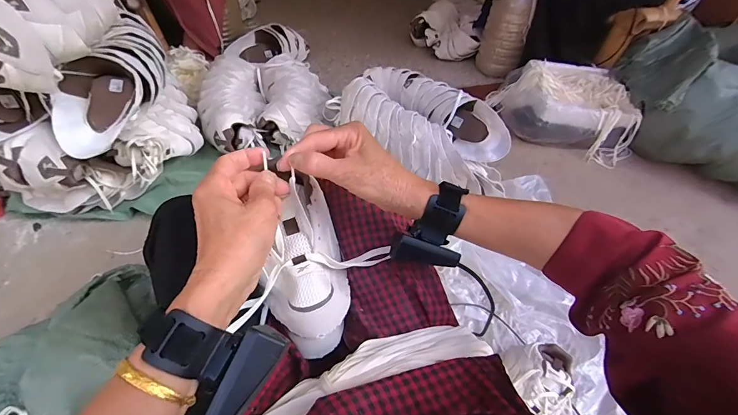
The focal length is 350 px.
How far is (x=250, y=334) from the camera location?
0.827 ft

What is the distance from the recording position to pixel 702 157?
1159mm

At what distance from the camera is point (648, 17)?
49.62 inches

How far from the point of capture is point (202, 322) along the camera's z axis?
24.0 centimetres

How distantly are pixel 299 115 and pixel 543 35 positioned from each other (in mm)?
1043

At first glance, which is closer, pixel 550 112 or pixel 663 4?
pixel 550 112

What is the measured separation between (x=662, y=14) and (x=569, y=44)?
0.32m

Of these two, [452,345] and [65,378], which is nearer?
[452,345]

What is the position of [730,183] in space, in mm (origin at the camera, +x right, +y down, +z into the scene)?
(1210, -81, 1172)

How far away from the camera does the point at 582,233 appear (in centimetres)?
30.8

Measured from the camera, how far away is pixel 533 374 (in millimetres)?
682

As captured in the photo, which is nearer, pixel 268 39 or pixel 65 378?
pixel 65 378

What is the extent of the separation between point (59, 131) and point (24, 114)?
0.313 ft

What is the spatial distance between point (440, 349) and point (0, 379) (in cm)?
67.3

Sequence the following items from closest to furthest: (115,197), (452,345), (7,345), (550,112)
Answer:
(452,345) → (7,345) → (115,197) → (550,112)

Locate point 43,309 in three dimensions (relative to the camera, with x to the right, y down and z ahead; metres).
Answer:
(-0.720, 0.224, 0.764)

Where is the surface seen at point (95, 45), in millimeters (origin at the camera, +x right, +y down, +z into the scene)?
(-565, -335, 709)

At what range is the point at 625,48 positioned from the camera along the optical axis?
1317mm

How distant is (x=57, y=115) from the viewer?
26.83 inches

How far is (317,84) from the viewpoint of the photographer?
44.95 inches

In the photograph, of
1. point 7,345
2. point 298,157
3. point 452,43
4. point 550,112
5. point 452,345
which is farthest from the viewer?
point 452,43

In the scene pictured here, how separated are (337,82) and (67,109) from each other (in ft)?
2.77

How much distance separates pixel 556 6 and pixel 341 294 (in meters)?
1.39
